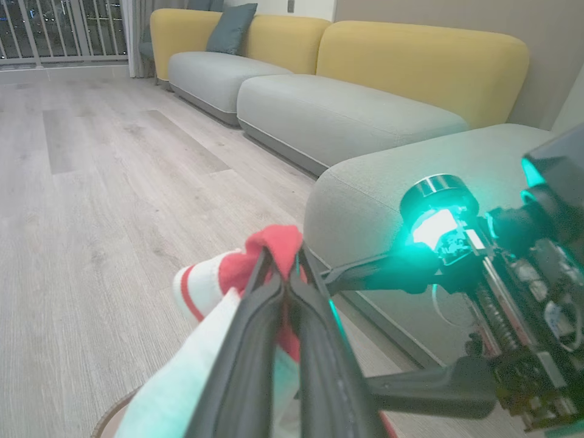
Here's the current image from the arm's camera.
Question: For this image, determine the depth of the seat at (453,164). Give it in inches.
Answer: 27.7 in

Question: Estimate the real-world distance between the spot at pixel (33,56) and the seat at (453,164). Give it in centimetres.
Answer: 413.4 cm

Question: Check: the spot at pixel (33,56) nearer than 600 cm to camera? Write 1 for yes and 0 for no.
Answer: 1

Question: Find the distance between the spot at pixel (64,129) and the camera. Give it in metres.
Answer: 1.784 m

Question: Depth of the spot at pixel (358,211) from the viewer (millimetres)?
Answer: 643 mm

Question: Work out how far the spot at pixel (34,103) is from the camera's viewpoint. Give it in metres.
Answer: 2.238 m

